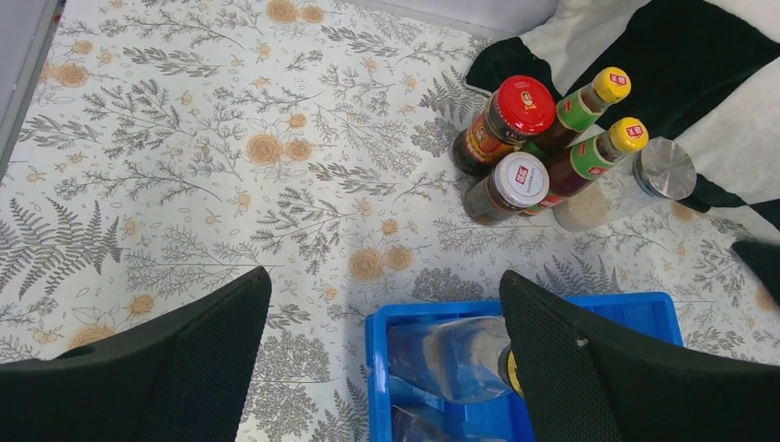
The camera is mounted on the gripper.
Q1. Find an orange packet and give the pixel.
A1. Not in view.

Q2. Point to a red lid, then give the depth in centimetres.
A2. (525, 105), 40.3 cm

